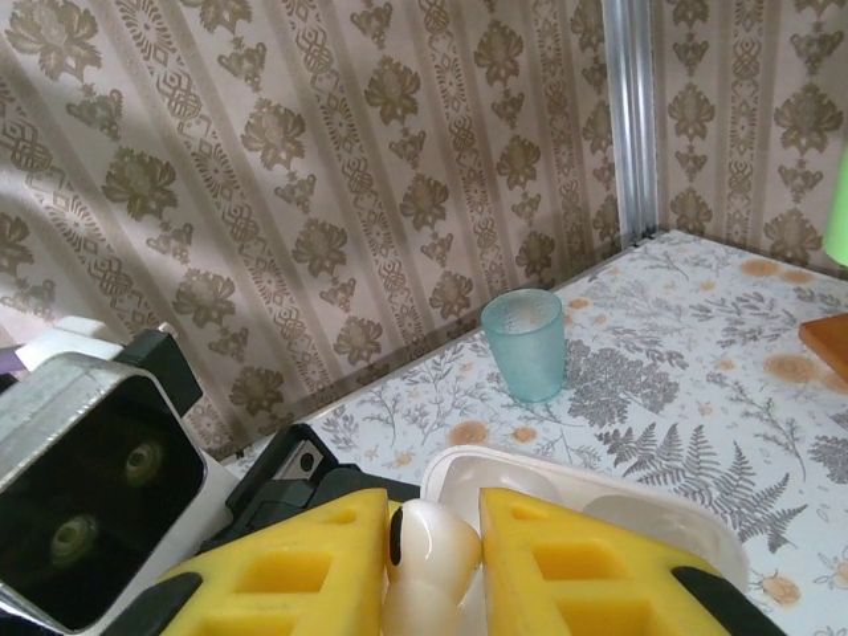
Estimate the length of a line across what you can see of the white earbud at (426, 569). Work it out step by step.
Physical span ≈ 1.3 cm
Opposite edges: (390, 566), (473, 575)
Span in the image = √((473 − 390)² + (575 − 566)²) = 83 px
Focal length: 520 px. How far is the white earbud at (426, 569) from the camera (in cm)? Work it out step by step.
Depth = focal length × physical span / span in the image = 520 × 1.3 / 83 = 8.1 cm
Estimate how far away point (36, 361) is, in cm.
12.6
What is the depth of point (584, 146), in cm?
72.1
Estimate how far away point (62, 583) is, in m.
0.09
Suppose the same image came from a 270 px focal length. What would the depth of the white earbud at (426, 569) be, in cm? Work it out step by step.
Depth = focal length × physical span / span in the image = 270 × 1.3 / 83 = 4.2 cm
